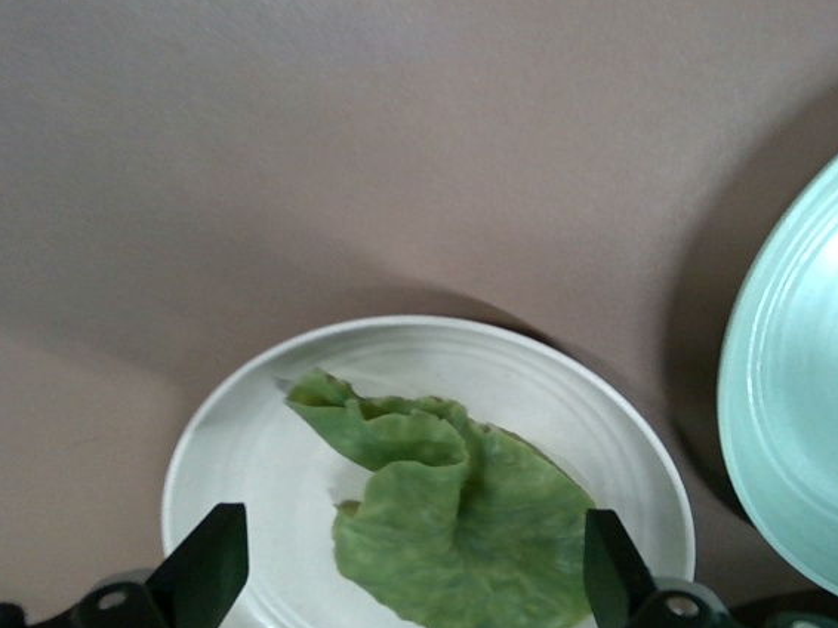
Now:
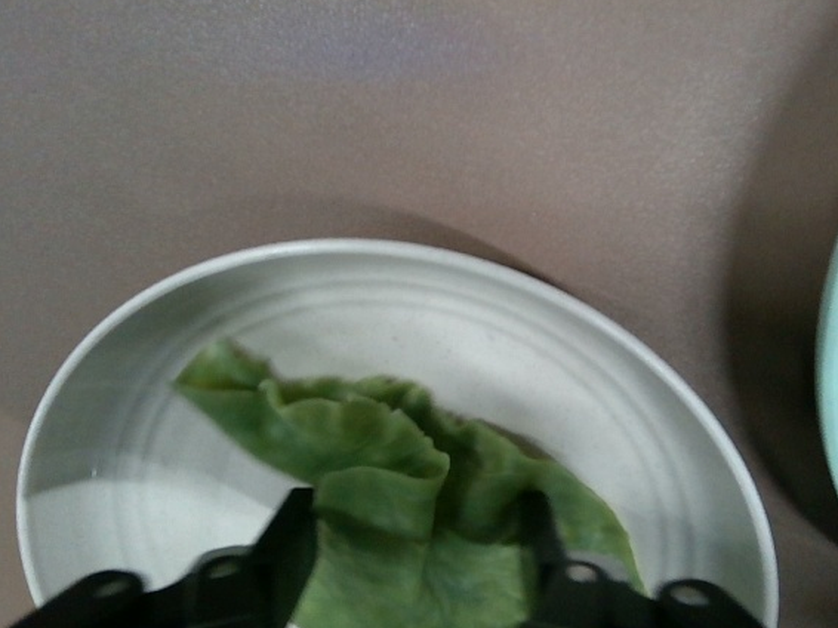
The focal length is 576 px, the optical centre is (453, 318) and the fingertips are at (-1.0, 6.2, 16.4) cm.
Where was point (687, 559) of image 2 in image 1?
[638, 527]
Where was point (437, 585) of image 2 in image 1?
[464, 546]
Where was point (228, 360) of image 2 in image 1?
[322, 385]
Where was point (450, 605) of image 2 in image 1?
[472, 560]
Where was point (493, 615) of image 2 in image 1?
[500, 570]
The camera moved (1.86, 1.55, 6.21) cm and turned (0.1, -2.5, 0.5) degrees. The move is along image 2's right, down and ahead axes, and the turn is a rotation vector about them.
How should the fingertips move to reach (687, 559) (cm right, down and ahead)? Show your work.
In image 1: (638, 527)
Lens distortion: small
Without the rotation = (638, 527) rotated by (-0.1, 2.5, -0.5) degrees = (668, 530)
Shift in y = 530 − 559 = -29 px
Pixels from centre = 530 − 318 = 212 px
Depth = (focal length × move down − pixels from centre × move ahead) ÷ shift = (576 × 1.55 − 212 × 6.21) ÷ (-29) = (892.8 − 1316.52) ÷ (-29) = -423.72 ÷ (-29) = 14.6 cm
Right of the camera = (x − centre x) × depth ÷ focal length = (687 − 453) × 14.6 ÷ 576 = 5.9 cm
Down from the camera = (y − centre y) × depth ÷ focal length = (559 − 318) × 14.6 ÷ 576 = 6.1 cm
From the fingertips = (right, down, depth) − fingertips = (5.9, 6.1, 14.6) − (-1.0, 6.2, 16.4) = (6.9, -0.1, -1.8) cm
Is that point where the fingertips would close? no
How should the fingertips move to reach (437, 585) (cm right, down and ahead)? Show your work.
In image 1: (464, 546)
Lens distortion: small
Without the rotation = (464, 546) rotated by (-0.1, 2.5, -0.5) degrees = (491, 547)
Shift in x = 491 − 437 = 54 px
Pixels from centre = 491 − 453 = 38 px
Depth = (focal length × move right − pixels from centre × move ahead) ÷ shift = (576 × 1.86 − 38 × 6.21) ÷ 54 = (1071.36 − 235.98) ÷ 54 = 835.38 ÷ 54 = 15.5 cm
Right of the camera = (x − centre x) × depth ÷ focal length = (437 − 453) × 15.5 ÷ 576 = -0.4 cm
Down from the camera = (y − centre y) × depth ÷ focal length = (585 − 318) × 15.5 ÷ 576 = 7.2 cm
From the fingertips = (right, down, depth) − fingertips = (-0.4, 7.2, 15.5) − (-1.0, 6.2, 16.4) = (0.6, 1.0, -0.9) cm
Is that point where the fingertips would close? yes
